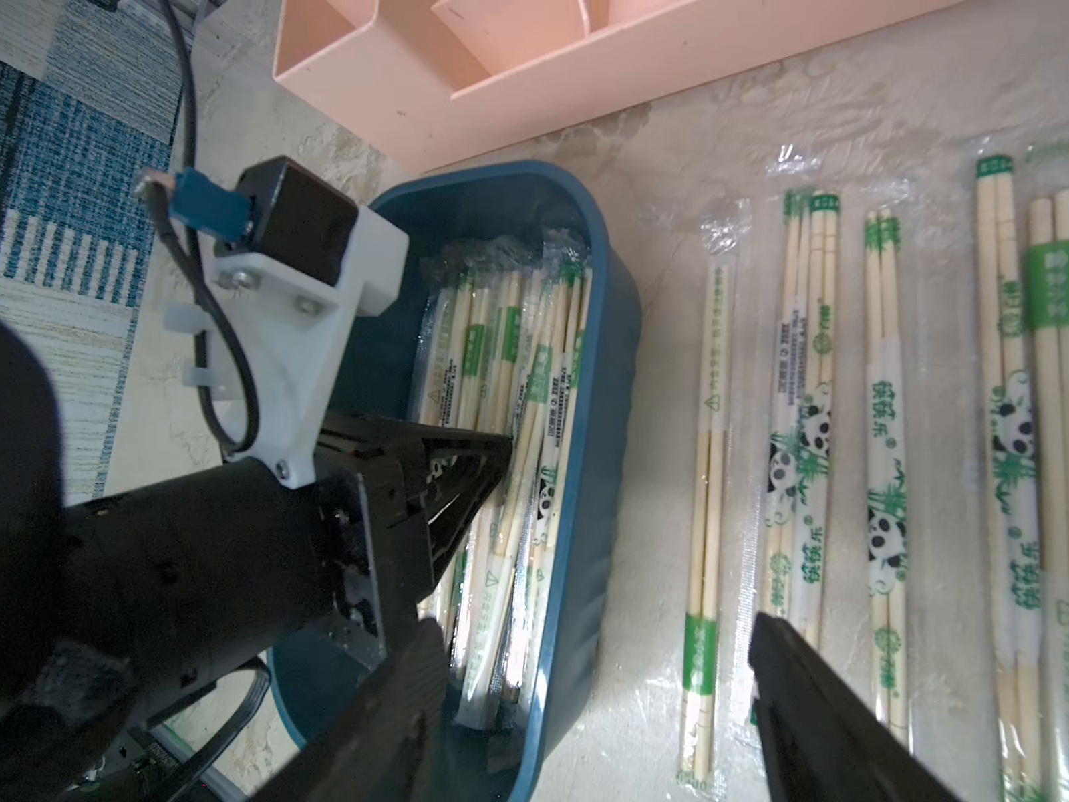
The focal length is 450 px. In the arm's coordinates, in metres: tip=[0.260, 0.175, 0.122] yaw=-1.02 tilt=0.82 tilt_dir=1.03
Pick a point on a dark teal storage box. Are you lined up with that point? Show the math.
Dark teal storage box: at (516, 198)
Going straight down, the gripper lands at: (712, 590)
Gap right in the picture ≈ -0.065 m
Gap up in the picture ≈ 0.155 m
Picture right, in the arm's axes = (cos(yaw), sin(yaw)) = (cos(-1.02), sin(-1.02)) = (0.523, -0.852)
Picture up, in the arm's axes = (-sin(yaw), cos(yaw)) = (0.852, 0.523)
Move = gap right * picture right + gap up * picture up = -0.065 * (0.523, -0.852) + 0.155 * (0.852, 0.523) = (0.098, 0.136) m
Goal = tip + move = (0.260, 0.175) + (0.098, 0.136) = (0.358, 0.311) m
Distance to move = sqrt(0.098^2 + 0.136^2) = 0.168 m
Lined up (within 0.02 m)? 0.168 >= 0.02, so no
